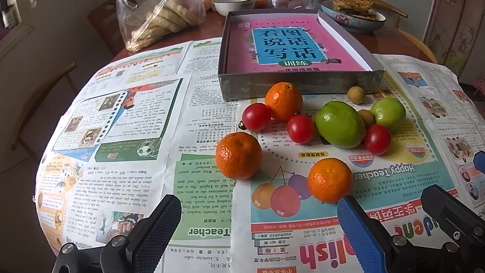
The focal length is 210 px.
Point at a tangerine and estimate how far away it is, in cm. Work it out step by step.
Location: (238, 153)
Opposite edges: (238, 131), (238, 179)
Apparent size = 179 − 131 = 48 px
Physical size ≈ 4.1 cm
Depth = focal length × physical size / apparent size = 210 × 4.1 / 48 = 17.9 cm
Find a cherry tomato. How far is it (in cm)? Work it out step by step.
Location: (299, 124)
Opposite edges: (300, 114), (300, 143)
Apparent size = 143 − 114 = 29 px
Physical size ≈ 2.9 cm
Depth = focal length × physical size / apparent size = 210 × 2.9 / 29 = 21.0 cm
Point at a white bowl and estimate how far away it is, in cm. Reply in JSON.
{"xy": [234, 2], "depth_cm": 42.8}
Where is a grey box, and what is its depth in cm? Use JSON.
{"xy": [236, 85], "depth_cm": 24.2}
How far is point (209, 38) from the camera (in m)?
0.408
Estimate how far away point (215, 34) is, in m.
0.421
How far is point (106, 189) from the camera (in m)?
0.178
